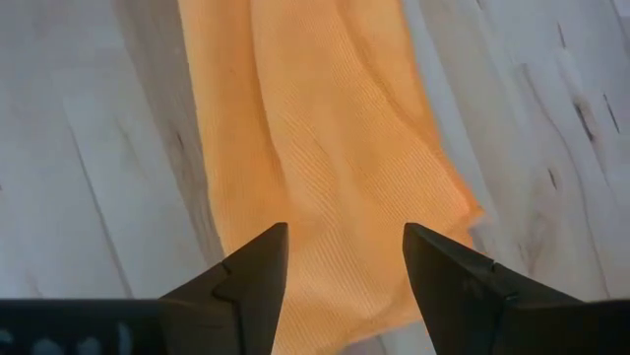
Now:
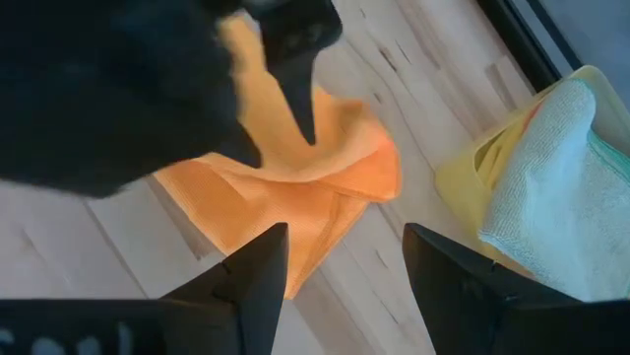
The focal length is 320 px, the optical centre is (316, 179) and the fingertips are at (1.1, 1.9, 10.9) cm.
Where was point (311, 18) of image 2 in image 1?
out of view
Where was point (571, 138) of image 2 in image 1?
out of view
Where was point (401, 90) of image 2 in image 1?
[594, 175]
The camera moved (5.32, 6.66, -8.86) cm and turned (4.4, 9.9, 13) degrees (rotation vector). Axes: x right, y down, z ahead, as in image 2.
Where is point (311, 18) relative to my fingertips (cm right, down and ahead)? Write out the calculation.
In image 1: out of view, so can't triangulate
Estimated depth ≈ 11.2 cm
Right of the camera = (x - centre x) * depth / focal length = (311 - 316) * 11.2 / 320 = -0.2 cm
Down from the camera = (y - centre y) * depth / focal length = (18 - 179) * 11.2 / 320 = -5.6 cm
From the fingertips = (right, down, depth) - fingertips = (-0.2, -5.6, 11.2) - (1.1, 1.9, 10.9) = (-1.3, -7.5, 0.3) cm
Would the fingertips close on that exact spot? no
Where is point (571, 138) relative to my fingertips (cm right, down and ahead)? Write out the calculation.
In image 1: out of view, so can't triangulate
Estimated depth ≈ 26.4 cm
Right of the camera ≈ 21.3 cm
Down from the camera ≈ -3.4 cm
From the fingertips = (right, down, depth) - fingertips = (21.3, -3.4, 26.4) - (1.1, 1.9, 10.9) = (20.2, -5.3, 15.5) cm
Would the fingertips close on that exact spot? no
